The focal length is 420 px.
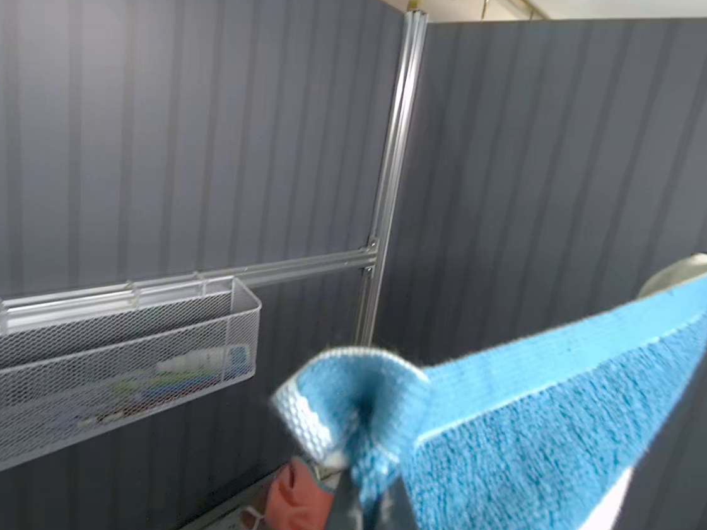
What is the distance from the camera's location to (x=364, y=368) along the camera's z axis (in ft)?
0.298

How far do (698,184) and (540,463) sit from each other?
0.654 m

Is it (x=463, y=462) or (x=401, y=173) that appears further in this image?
(x=401, y=173)

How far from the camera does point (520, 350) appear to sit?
0.130 metres

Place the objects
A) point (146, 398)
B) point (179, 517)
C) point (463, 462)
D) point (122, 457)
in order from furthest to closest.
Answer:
point (179, 517), point (122, 457), point (146, 398), point (463, 462)

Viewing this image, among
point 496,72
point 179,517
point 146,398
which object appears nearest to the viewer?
point 146,398

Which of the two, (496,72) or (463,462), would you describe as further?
(496,72)

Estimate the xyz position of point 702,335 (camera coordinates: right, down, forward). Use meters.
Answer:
(0.170, 0.032, 0.202)

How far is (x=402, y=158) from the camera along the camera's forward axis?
92.2 centimetres

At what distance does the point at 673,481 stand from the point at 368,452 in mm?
795

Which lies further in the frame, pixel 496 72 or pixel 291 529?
pixel 496 72

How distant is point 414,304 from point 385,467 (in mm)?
875

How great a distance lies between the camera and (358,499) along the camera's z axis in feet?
0.268

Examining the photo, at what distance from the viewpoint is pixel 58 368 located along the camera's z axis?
455 millimetres

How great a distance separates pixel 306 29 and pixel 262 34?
0.287 ft

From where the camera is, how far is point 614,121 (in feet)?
2.105

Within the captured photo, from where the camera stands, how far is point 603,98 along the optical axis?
0.650 metres

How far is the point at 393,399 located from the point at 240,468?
92.6 centimetres

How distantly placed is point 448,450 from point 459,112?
0.802 meters

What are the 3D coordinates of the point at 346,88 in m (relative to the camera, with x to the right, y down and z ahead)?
(-0.012, -0.311, 0.783)

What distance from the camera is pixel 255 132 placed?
675mm

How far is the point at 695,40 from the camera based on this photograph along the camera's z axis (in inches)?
22.18

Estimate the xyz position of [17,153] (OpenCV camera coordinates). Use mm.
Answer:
(-368, -116, 473)
